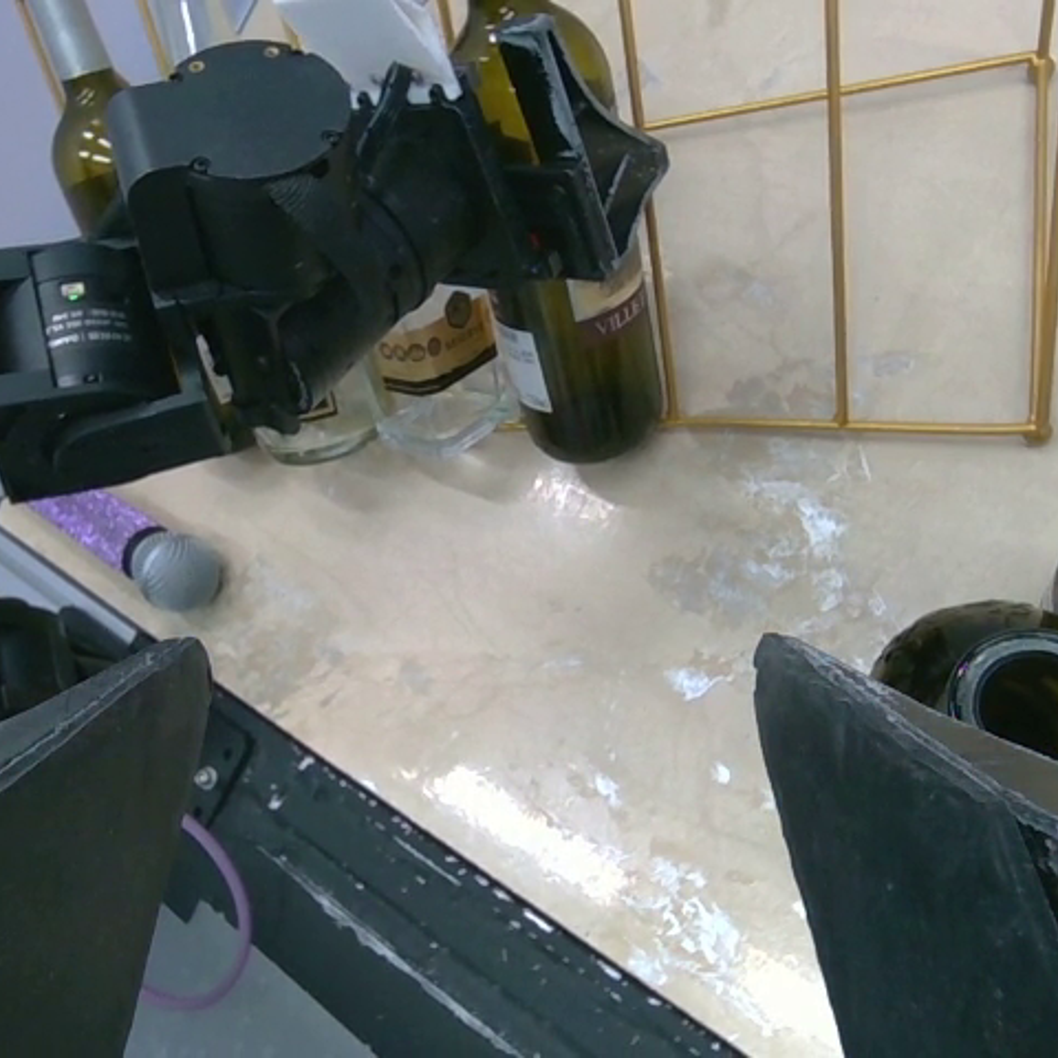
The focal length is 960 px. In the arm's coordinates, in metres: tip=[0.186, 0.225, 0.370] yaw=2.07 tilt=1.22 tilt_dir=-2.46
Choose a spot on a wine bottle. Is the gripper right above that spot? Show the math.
Wine bottle: at (992, 662)
Where the gripper would land: (817, 840)
Error right in the picture ≈ 0.075 m
Error up in the picture ≈ 0.015 m
Picture right, in the arm's axes = (cos(yaw), sin(yaw)) = (cos(2.07), sin(2.07)) = (-0.479, 0.878)
Picture up, in the arm's axes = (-sin(yaw), cos(yaw)) = (-0.878, -0.479)
Move = error right × picture right + error up × picture up = 0.075 × (-0.479, 0.878) + 0.015 × (-0.878, -0.479) = (-0.049, 0.059) m
New position = tip + move = (0.186, 0.225) + (-0.049, 0.059) = (0.137, 0.284) m
Distance to move = √((-0.049)² + 0.059²) = 0.077 m
Lined up (within 0.02 m)? 0.077 ≥ 0.02, so no
